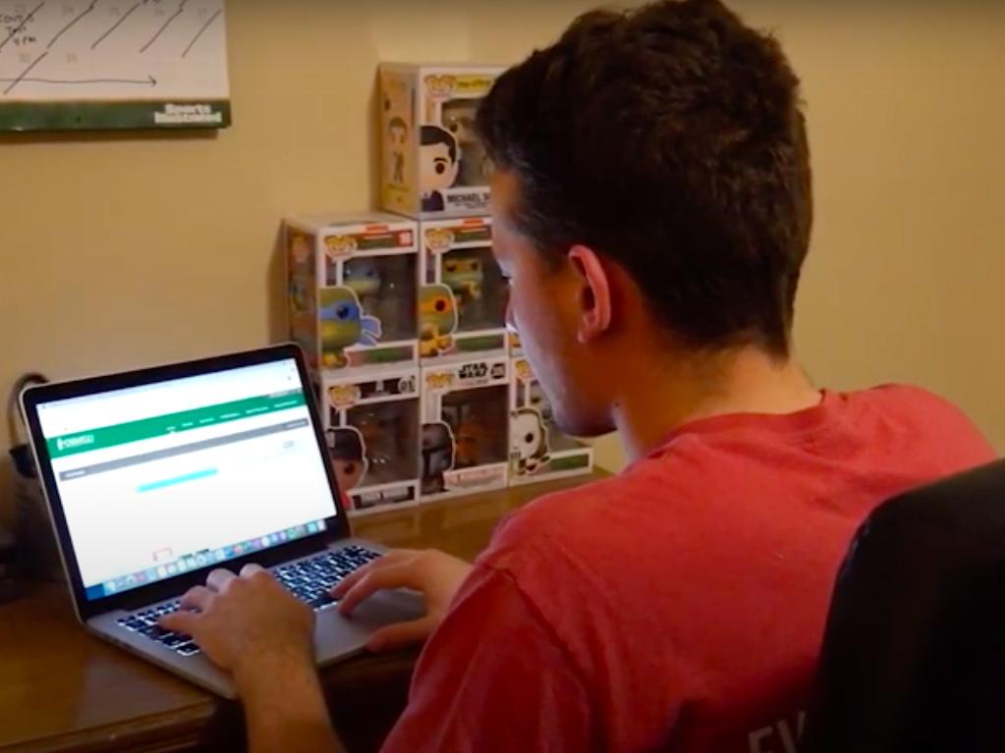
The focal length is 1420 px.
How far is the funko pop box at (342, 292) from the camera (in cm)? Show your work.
Edges: (353, 216), (352, 366)
Real span ≈ 17.6 cm
Span in the image = √((353 − 352)² + (366 − 216)²) = 150 px
Depth = focal length × real span ÷ span in the image = 1420 × 17.6 ÷ 150 = 166.6 cm
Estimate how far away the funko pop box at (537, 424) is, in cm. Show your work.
Edges: (522, 358), (522, 483)
Real span ≈ 15.8 cm
Span in the image = 483 − 358 = 125 px
Depth = focal length × real span ÷ span in the image = 1420 × 15.8 ÷ 125 = 179.5 cm
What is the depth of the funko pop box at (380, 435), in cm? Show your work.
Edges: (369, 365), (369, 509)
Real span ≈ 17.2 cm
Span in the image = 509 − 365 = 144 px
Depth = focal length × real span ÷ span in the image = 1420 × 17.2 ÷ 144 = 169.6 cm
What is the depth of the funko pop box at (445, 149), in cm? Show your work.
Edges: (438, 64), (438, 216)
Real span ≈ 18.0 cm
Span in the image = 216 − 64 = 152 px
Depth = focal length × real span ÷ span in the image = 1420 × 18.0 ÷ 152 = 168.2 cm
